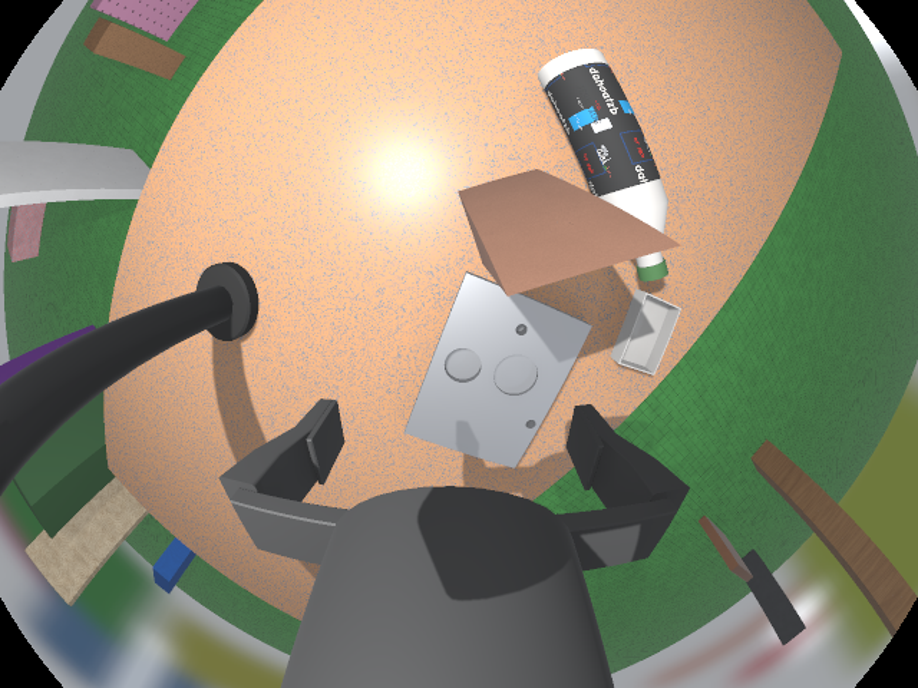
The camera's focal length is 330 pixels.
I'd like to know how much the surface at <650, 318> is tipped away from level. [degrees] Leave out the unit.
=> 0
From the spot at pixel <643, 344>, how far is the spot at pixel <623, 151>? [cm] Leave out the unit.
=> 20.3
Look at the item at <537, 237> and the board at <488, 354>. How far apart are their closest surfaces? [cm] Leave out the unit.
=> 1.2
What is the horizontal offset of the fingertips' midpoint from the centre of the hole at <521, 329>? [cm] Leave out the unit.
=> 5.7
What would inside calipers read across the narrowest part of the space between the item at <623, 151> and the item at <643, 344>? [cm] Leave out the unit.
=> 1.6
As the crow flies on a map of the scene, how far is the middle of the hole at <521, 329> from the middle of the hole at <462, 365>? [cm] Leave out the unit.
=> 6.5
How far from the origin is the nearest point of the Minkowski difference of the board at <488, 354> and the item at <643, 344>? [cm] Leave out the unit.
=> 4.1
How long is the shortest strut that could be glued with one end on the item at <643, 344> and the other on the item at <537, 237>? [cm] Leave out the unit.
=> 9.7
